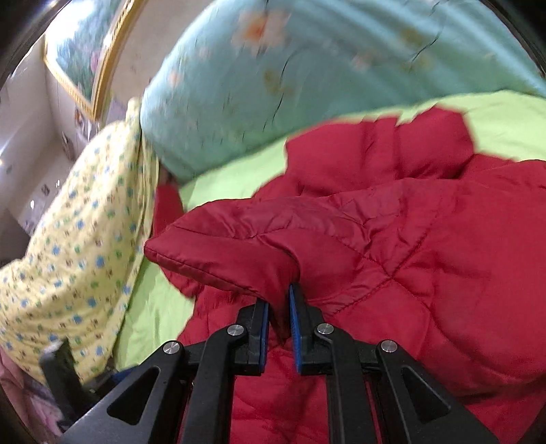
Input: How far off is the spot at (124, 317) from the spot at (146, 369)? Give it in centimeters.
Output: Best guess: 59.6 centimeters.
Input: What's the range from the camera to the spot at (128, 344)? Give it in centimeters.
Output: 38.1 centimeters from the camera.
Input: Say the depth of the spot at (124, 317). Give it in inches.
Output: Looks like 17.8 inches.
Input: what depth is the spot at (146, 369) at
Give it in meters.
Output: Looks like 0.050 meters.
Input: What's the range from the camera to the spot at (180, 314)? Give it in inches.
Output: 13.1 inches, roughly.
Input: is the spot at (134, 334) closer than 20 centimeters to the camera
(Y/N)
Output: N
